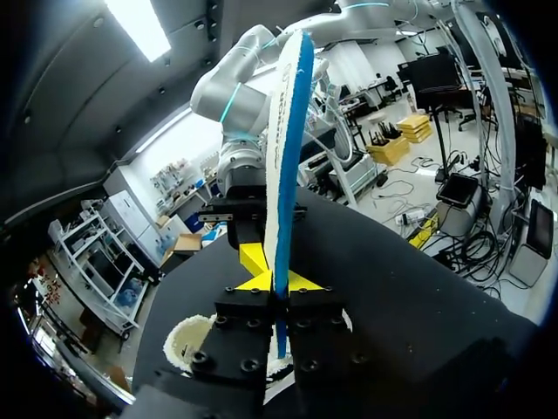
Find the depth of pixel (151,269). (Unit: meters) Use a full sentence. The camera is separated from pixel (151,269) by 2.823 meters.
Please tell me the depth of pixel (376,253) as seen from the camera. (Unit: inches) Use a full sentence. Pixel (376,253) appears at a camera distance of 9.4 inches.
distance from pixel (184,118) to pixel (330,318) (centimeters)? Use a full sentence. A string stretched from pixel (184,118) to pixel (330,318) would measure 509.5 centimeters.
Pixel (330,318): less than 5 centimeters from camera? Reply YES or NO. NO
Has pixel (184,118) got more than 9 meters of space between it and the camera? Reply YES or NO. NO
